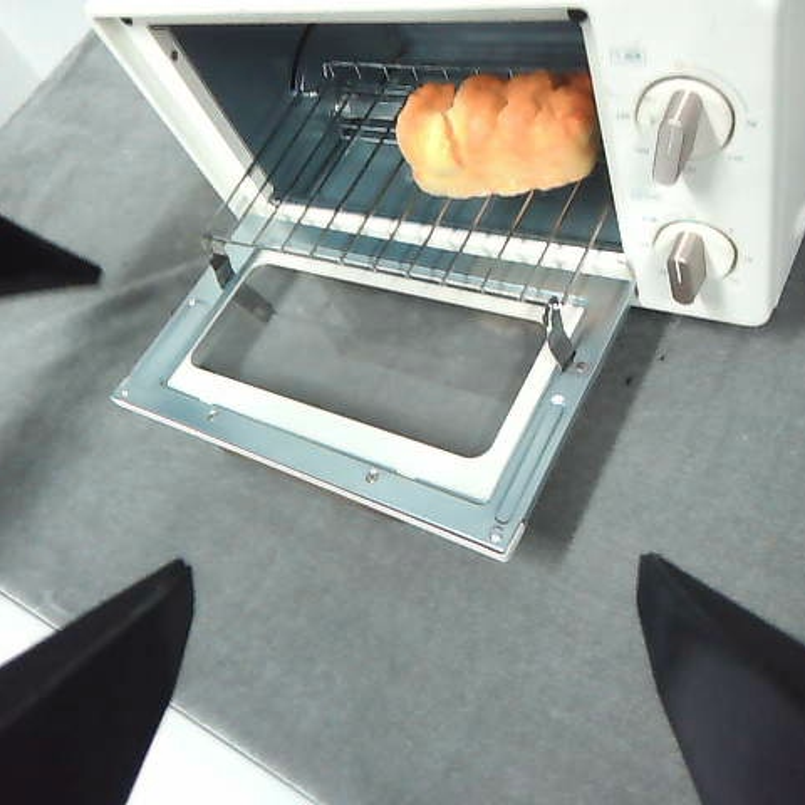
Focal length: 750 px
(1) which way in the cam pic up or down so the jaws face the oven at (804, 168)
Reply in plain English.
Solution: Head up to aim at the oven at (804, 168).
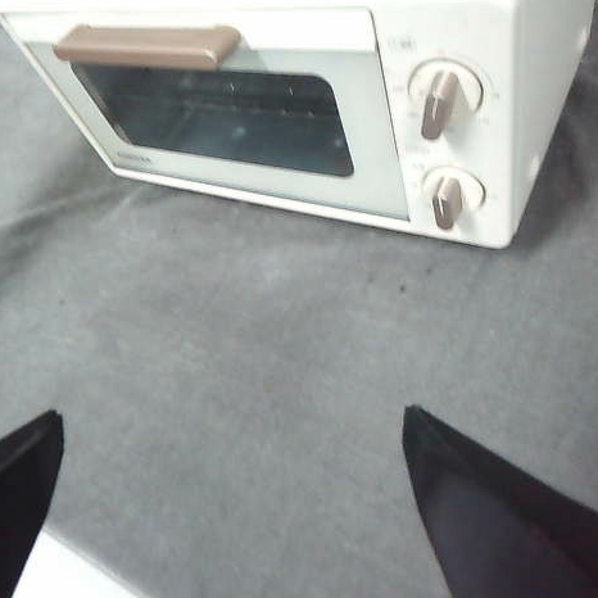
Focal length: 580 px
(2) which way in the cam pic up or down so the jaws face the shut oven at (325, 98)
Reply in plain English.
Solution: Head up to aim at the shut oven at (325, 98).
